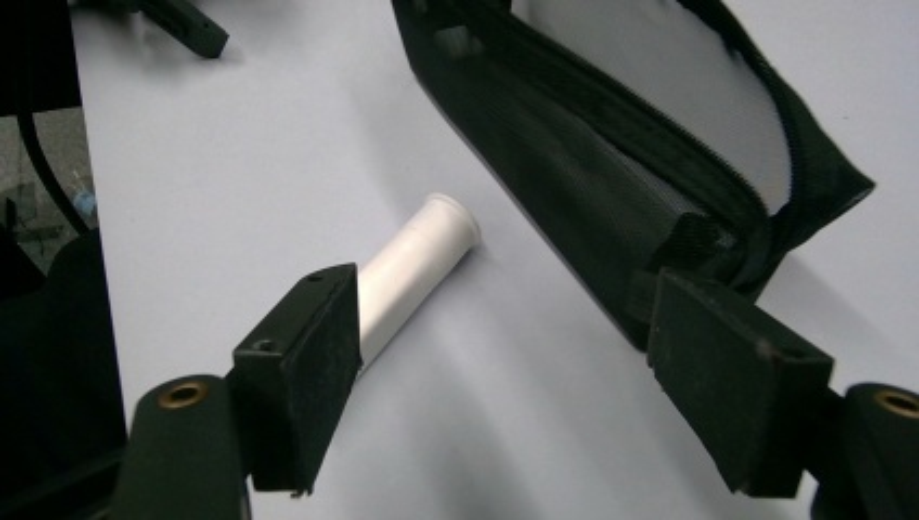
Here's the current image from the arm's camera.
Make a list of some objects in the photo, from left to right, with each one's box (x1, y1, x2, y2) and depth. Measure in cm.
- black plastic part: [0, 230, 126, 500]; 25.9 cm
- black plastic part: [111, 375, 249, 520]; 6.7 cm
- black plastic part: [228, 264, 362, 494]; 8.4 cm
- white cylindrical tube: [358, 193, 479, 370]; 16.3 cm
- black mesh zipper pouch: [392, 0, 873, 349]; 12.0 cm
- black plastic part: [648, 271, 832, 498]; 8.7 cm

